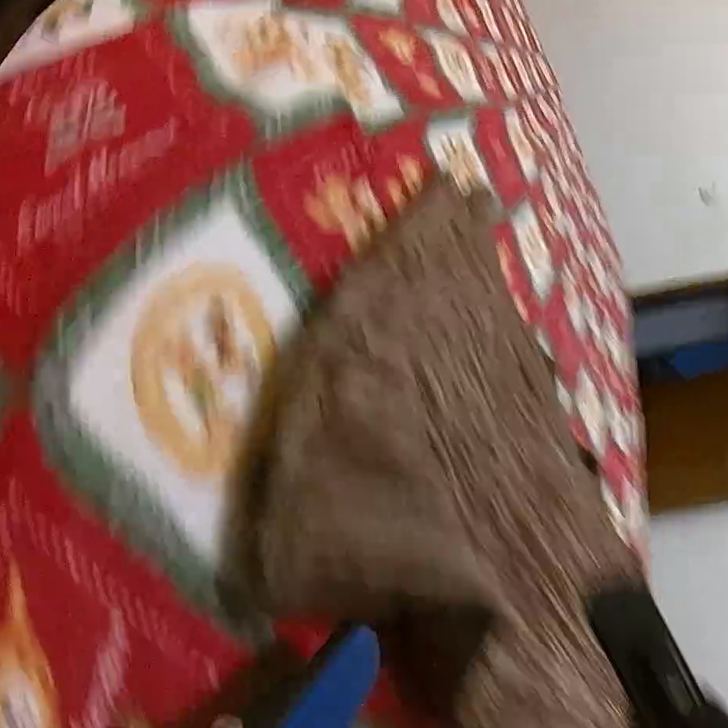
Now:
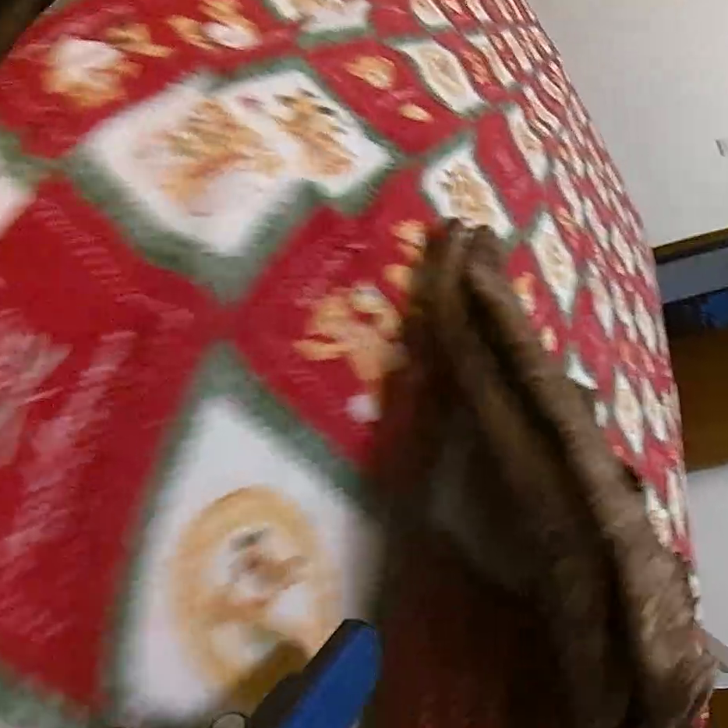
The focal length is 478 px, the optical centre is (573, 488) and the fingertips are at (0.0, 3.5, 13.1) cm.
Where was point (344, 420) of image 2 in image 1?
[323, 274]
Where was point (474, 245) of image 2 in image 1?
[466, 201]
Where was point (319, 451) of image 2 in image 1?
[295, 284]
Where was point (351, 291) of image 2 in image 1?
[352, 184]
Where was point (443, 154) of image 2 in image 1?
[446, 123]
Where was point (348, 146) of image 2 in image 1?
[370, 87]
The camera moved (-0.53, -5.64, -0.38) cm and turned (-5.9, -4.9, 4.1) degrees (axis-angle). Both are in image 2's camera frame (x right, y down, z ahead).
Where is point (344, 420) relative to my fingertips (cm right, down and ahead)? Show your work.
Match in image 1: (323, 274)
Lens distortion: too large to triangulate
Depth by eye: about 13.0 cm
Right of the camera: about -6.8 cm
Down from the camera: about -2.0 cm
From the fingertips = (right, down, depth) - fingertips = (-6.8, -2.0, 13.0) - (0.0, 3.5, 13.1) = (-6.8, -5.5, -0.1) cm
Would the fingertips close on that exact spot? no
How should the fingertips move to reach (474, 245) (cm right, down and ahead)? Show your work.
Match in image 1: (466, 201)
Lens distortion: too large to triangulate
Depth by eye: about 19.6 cm
Right of the camera: about -4.6 cm
Down from the camera: about -11.1 cm
From the fingertips = (right, down, depth) - fingertips = (-4.6, -11.1, 19.6) - (0.0, 3.5, 13.1) = (-4.6, -14.6, 6.5) cm
Would the fingertips close on that exact spot? no
